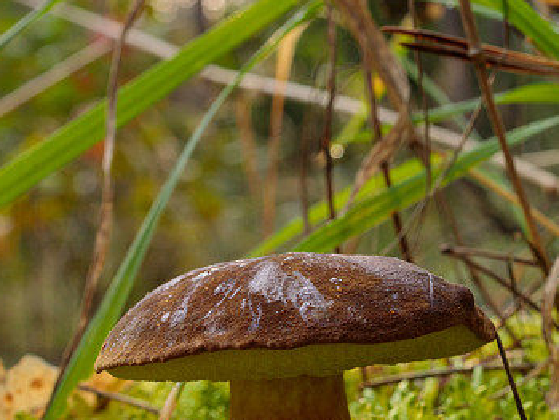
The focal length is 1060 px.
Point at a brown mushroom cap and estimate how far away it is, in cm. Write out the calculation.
Location: (294, 318)
Endpoints: (109, 334), (473, 305)
Size in pixels = √((473 - 109)² + (334 - 305)²) = 365 px
Real size ≈ 7.0 cm
Distance = focal length × real size / size in pixels = 1060 × 7.0 / 365 = 20.3 cm
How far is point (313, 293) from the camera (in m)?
0.20
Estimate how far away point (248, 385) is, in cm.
23.4
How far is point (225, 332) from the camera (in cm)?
19.5
